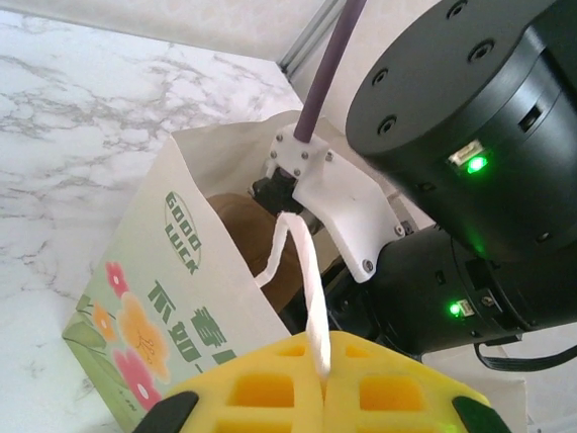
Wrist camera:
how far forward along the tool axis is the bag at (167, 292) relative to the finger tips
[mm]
90 mm from the fingertips.
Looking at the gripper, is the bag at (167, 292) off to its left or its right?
Left, as far as I can tell.
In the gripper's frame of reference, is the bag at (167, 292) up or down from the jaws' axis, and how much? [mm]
Move the gripper 55 mm down.
